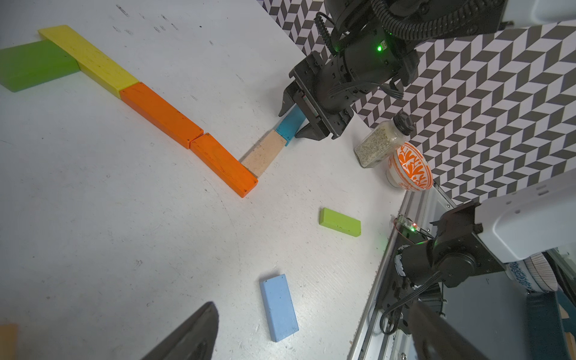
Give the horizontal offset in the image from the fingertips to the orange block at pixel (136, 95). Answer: 7.7 inches to the left
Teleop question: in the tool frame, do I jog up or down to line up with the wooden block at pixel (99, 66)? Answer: up
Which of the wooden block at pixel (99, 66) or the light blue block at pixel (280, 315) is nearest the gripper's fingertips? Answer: the light blue block
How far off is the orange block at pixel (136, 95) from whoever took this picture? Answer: 9.3 inches
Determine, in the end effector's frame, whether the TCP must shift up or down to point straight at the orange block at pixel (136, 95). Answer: up
